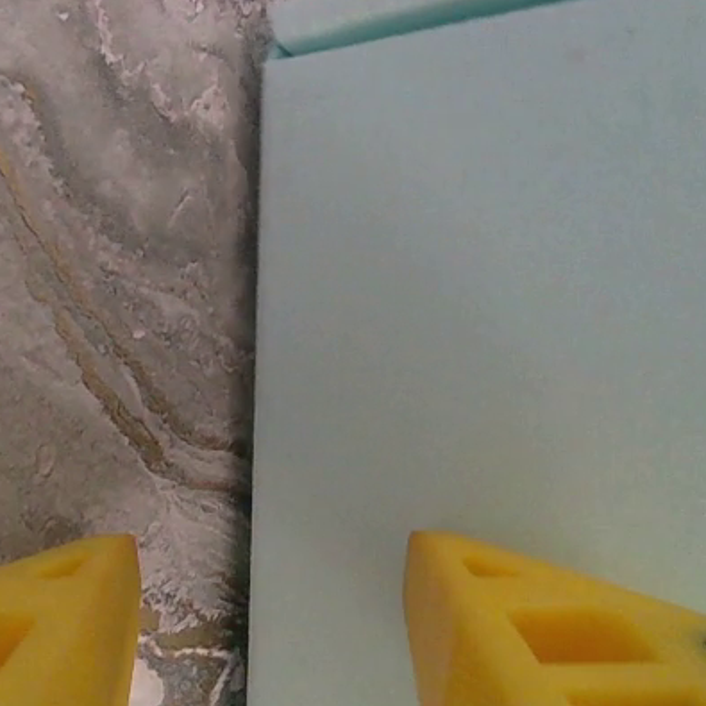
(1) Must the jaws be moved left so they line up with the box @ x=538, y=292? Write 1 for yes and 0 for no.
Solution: 0
